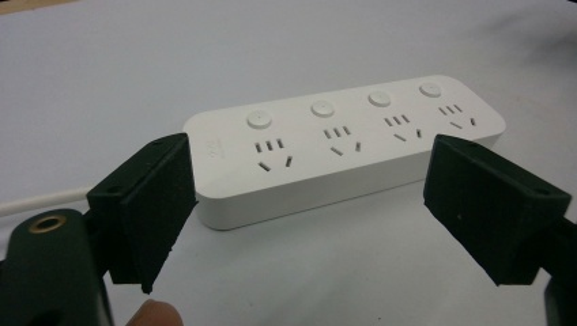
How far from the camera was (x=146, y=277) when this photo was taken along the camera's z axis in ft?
0.235

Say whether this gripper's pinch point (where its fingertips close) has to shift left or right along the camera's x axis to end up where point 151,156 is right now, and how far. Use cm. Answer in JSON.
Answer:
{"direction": "left", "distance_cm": 4.9}

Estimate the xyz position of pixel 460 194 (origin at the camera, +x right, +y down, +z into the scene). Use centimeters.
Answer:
(5.0, 0.9, 8.6)

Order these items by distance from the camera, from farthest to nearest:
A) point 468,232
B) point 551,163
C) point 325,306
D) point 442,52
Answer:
1. point 442,52
2. point 551,163
3. point 325,306
4. point 468,232

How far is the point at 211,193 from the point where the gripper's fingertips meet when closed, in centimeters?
6.1

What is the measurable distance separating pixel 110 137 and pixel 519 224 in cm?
23.2

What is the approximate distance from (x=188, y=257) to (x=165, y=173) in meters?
0.090

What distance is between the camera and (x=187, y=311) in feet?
0.456

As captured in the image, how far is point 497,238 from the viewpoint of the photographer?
74 mm

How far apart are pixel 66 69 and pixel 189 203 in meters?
0.257

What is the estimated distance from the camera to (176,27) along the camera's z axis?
32.5cm

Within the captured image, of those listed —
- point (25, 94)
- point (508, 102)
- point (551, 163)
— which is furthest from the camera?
point (508, 102)

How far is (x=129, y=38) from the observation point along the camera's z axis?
30.5 cm

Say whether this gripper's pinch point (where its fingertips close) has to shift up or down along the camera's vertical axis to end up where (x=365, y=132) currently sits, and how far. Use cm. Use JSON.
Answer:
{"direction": "up", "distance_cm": 2.1}

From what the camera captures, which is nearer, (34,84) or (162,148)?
(162,148)

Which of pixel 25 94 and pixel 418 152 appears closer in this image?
pixel 418 152

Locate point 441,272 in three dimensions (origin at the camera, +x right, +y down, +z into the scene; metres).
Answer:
(0.082, 0.058, 0.157)

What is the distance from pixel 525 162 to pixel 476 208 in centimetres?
18.0

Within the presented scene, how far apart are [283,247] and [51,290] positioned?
0.121 m

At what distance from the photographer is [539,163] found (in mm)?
212

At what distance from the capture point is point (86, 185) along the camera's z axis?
0.599 feet

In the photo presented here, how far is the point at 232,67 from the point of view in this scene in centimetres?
27.8

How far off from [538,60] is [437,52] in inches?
4.20

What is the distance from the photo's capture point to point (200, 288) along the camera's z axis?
0.146m

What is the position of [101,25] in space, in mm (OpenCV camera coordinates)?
(-206, -152, 322)

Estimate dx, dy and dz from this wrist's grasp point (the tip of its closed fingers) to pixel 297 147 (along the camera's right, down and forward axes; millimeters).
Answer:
(-5, -11, 58)

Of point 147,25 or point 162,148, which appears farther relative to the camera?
point 147,25
